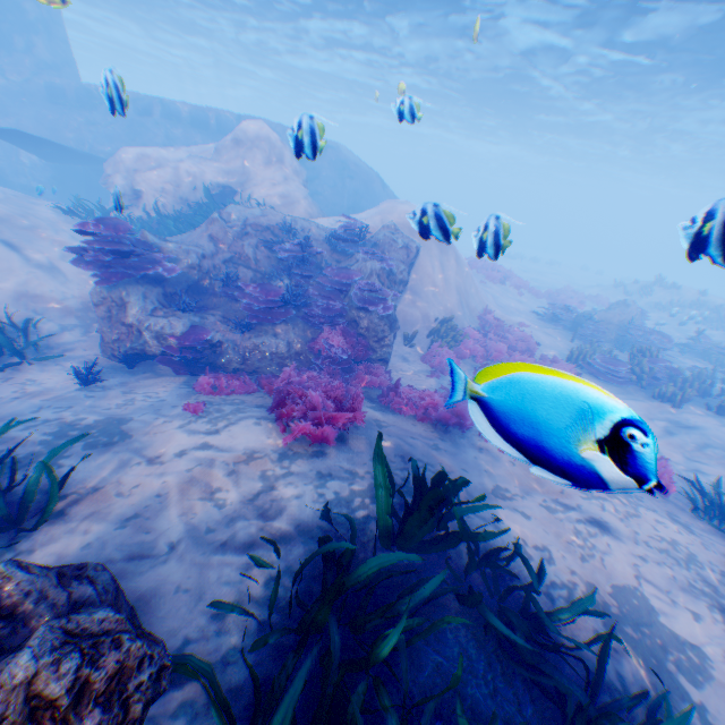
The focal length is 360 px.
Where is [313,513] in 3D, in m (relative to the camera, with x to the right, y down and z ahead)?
(-0.54, 1.64, 3.94)

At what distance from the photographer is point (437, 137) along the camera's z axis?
52.6m

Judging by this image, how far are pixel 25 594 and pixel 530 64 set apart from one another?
29.9 metres

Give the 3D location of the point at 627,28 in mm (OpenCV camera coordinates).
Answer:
(11721, -14783, 16062)

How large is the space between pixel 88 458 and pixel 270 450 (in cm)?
222

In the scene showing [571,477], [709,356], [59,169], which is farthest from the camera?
[59,169]

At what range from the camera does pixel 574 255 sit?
72688mm

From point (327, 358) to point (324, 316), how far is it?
1405mm

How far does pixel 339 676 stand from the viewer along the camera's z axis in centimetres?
224

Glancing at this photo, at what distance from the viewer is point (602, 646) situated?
3125 millimetres

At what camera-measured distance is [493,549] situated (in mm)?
4012

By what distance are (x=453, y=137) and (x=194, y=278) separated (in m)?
53.0

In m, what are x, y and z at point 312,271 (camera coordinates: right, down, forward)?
(-1.37, -2.48, 9.86)

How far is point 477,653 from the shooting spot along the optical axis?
10.3 feet

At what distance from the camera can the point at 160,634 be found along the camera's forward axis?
2.77 m

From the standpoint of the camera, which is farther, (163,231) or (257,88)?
(257,88)

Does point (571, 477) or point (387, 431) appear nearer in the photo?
point (571, 477)

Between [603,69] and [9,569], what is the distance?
29931 mm

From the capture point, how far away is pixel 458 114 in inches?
1465

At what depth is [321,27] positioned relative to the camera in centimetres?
2266

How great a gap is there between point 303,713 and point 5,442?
513 centimetres

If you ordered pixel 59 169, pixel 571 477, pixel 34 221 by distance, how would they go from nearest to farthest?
pixel 571 477
pixel 34 221
pixel 59 169
